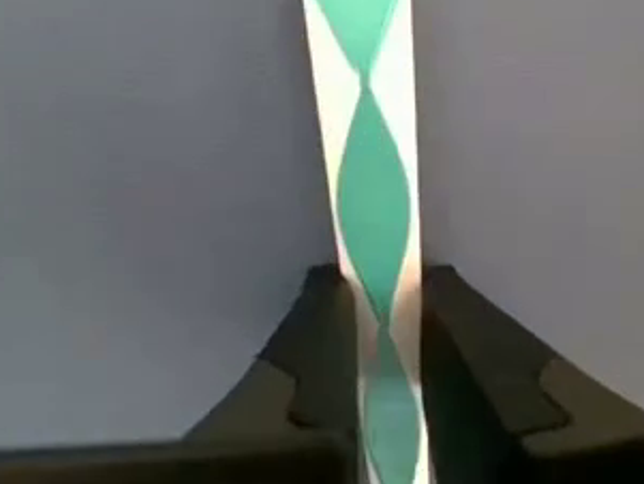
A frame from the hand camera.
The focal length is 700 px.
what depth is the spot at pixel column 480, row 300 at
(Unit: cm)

9 cm

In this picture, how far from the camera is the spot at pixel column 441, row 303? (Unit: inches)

4 in

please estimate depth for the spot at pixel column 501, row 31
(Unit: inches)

4 in

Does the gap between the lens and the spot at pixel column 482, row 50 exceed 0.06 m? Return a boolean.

true

